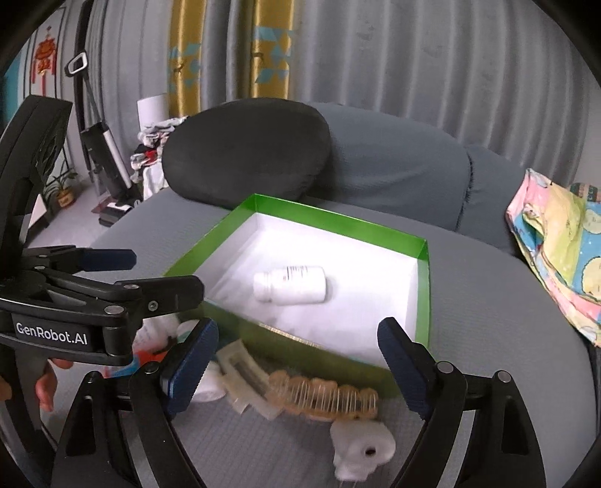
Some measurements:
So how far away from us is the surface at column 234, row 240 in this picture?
~0.334 m

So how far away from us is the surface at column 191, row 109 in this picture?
~0.907 m

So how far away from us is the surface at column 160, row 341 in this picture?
~0.203 m

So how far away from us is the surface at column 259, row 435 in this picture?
~0.165 m

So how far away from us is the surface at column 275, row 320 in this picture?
~0.266 m

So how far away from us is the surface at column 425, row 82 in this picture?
~0.613 m

